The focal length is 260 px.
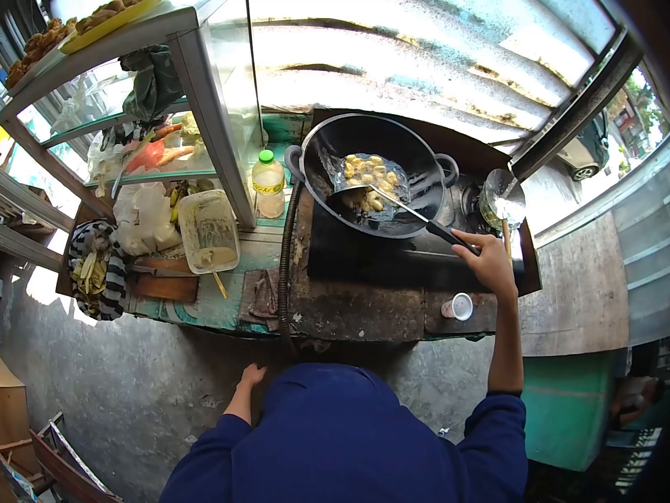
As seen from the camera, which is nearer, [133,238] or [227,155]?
[227,155]

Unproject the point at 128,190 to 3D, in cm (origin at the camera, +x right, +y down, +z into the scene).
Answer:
(-62.0, -19.5, 57.9)

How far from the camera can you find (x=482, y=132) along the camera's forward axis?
677 mm

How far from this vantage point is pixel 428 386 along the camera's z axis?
135.3 centimetres

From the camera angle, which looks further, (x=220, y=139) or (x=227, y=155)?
(x=227, y=155)

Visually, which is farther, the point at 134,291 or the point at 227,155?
the point at 134,291

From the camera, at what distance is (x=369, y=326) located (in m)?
0.65

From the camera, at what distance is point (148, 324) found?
119.8cm

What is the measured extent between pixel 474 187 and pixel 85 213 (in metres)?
1.26

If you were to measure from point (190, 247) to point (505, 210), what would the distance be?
919 mm

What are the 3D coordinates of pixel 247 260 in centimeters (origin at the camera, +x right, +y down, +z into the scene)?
(-23.3, 2.4, 66.4)

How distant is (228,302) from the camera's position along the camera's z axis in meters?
0.62

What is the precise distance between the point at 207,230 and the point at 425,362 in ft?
4.54

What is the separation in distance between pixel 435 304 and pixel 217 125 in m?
0.70

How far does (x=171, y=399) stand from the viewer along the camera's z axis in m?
1.05

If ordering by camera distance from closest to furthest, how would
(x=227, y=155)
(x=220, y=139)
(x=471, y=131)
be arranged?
1. (x=220, y=139)
2. (x=227, y=155)
3. (x=471, y=131)

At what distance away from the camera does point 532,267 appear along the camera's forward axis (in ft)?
2.24

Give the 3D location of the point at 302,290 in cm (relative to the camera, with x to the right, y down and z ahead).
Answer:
(-8.4, 10.1, 65.6)

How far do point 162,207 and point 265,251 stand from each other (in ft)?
1.05

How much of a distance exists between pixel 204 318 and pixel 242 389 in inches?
8.42

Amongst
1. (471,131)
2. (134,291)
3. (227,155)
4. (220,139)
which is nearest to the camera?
(220,139)

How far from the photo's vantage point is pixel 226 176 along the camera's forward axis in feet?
1.47

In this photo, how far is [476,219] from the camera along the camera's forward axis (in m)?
0.74
